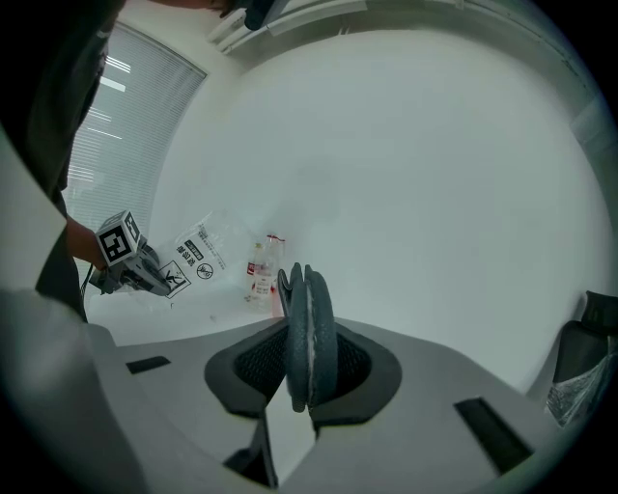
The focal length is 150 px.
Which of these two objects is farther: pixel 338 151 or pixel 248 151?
pixel 248 151

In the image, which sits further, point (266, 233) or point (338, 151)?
point (266, 233)

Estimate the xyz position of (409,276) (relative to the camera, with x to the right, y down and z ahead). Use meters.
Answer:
(0.291, 0.089, 0.364)

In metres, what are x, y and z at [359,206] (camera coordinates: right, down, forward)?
(0.159, -0.118, 0.430)

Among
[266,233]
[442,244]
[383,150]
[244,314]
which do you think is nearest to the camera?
[442,244]

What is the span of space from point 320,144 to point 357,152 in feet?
0.503

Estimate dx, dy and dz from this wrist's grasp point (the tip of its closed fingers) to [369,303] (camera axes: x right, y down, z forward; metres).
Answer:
(0.194, 0.125, 0.303)

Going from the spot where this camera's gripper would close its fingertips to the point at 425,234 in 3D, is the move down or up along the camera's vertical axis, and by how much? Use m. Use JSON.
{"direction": "up", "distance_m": 0.082}

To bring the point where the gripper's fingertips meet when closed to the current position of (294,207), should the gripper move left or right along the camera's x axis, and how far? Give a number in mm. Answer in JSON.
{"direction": "left", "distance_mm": 45}

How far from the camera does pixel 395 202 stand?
0.385m

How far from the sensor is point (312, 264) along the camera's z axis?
1.609ft

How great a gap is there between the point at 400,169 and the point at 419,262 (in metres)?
0.287

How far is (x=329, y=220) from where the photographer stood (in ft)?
1.540

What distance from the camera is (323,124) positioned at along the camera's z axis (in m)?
0.485

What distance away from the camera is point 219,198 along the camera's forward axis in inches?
26.58

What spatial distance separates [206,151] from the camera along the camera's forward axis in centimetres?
76.8

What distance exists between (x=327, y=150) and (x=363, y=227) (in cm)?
31.3

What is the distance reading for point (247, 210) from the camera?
2.013 ft

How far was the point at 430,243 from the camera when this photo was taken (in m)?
0.342

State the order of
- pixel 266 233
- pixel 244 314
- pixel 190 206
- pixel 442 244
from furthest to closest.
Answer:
pixel 190 206 > pixel 266 233 > pixel 244 314 > pixel 442 244

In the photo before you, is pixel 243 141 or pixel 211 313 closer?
pixel 211 313

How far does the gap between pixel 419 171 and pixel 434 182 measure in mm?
56

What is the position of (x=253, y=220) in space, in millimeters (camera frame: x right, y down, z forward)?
(-234, -106, 600)

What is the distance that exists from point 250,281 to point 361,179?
55.4 centimetres

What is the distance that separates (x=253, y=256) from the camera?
570 millimetres

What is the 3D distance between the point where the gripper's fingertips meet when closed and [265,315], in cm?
46.6

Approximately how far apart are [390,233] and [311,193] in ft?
0.959
